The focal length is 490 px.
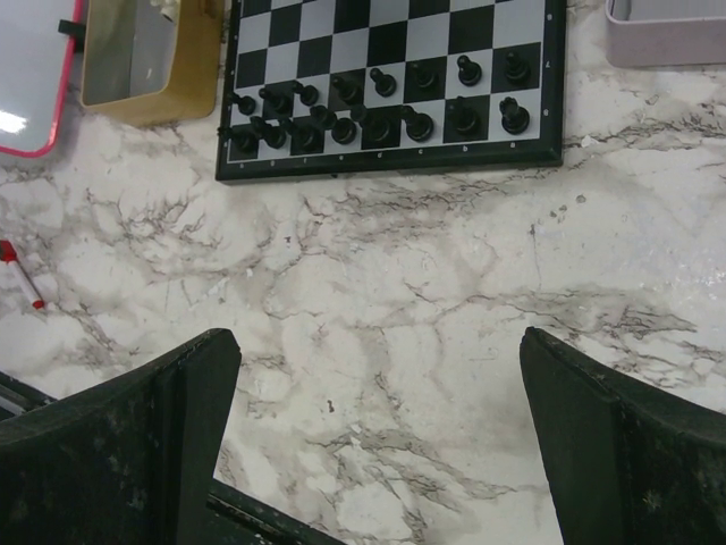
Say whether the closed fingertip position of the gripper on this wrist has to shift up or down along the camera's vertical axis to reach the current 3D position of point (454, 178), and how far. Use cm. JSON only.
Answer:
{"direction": "up", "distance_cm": 8.6}

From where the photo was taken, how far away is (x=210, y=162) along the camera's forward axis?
45.7cm

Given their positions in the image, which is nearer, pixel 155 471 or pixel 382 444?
pixel 155 471

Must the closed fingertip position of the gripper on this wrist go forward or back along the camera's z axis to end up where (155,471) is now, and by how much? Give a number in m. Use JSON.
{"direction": "back", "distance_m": 0.047}

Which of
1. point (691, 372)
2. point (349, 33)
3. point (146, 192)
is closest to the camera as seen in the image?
point (691, 372)

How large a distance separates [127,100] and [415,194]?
0.893 feet

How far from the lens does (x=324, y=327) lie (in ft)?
1.265

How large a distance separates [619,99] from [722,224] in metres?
0.098

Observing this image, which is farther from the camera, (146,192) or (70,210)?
(70,210)

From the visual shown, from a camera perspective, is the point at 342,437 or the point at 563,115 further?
the point at 342,437

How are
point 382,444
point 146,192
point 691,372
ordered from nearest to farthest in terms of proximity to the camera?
point 691,372 → point 382,444 → point 146,192

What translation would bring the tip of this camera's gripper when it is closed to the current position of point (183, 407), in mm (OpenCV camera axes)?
(-45, 11, -36)

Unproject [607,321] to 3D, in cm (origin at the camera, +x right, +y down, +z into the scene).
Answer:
(15.0, 3.0, 29.3)

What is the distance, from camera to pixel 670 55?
10.84 inches

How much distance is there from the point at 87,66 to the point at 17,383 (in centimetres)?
34.7

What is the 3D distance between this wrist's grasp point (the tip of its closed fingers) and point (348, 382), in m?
0.232

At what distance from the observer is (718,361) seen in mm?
264

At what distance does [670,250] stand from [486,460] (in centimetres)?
17.5

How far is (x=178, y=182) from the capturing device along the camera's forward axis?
0.473 metres

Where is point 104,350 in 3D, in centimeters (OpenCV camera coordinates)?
(-25.4, 7.7, 49.9)

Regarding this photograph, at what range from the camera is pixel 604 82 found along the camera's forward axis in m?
0.306

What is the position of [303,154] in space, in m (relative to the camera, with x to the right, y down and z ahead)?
(-0.046, -0.091, 0.388)

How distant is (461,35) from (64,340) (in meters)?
0.486

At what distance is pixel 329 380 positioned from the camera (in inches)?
14.93

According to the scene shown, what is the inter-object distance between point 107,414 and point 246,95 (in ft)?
1.222

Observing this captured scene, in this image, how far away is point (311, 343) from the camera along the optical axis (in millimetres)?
390

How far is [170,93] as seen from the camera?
0.425 m
